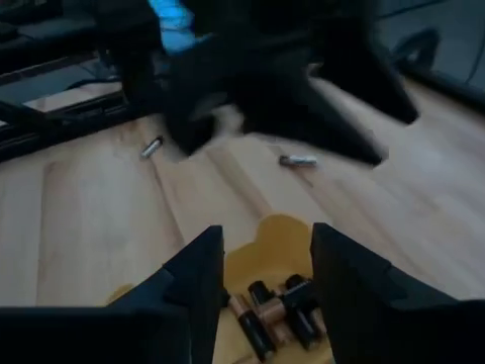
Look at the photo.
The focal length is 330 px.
Q1. how far ahead of the gripper tips is the black-and-copper battery at column 253, row 328 along its axis
Options: 3.3 centimetres | 5.3 centimetres | 8.6 centimetres | 13.8 centimetres
A1. 8.6 centimetres

Q2. Give the up/down error between the gripper's forward axis and the black-and-copper battery at column 253, row 328, measured in the wrist camera view.
Options: 12.1 centimetres up | 12.1 centimetres down
A2. 12.1 centimetres down

